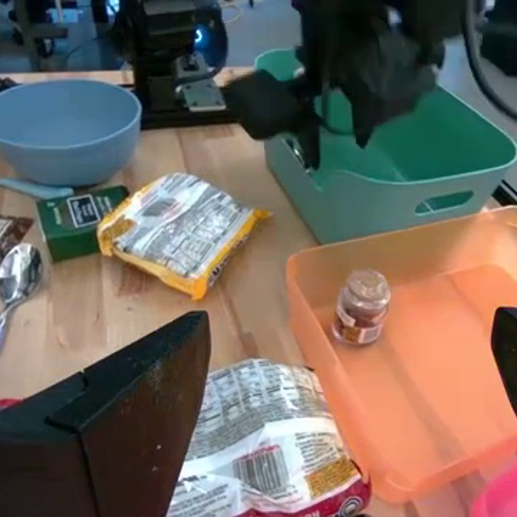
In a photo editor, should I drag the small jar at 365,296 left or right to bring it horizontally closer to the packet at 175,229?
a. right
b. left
b
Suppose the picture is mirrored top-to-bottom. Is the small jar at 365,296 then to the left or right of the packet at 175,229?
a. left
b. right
b
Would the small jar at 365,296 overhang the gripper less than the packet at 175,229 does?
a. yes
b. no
a
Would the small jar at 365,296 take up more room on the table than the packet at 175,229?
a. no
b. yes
a
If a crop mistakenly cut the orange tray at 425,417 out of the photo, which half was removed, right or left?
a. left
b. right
b
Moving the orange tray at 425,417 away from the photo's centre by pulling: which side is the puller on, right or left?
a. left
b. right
b
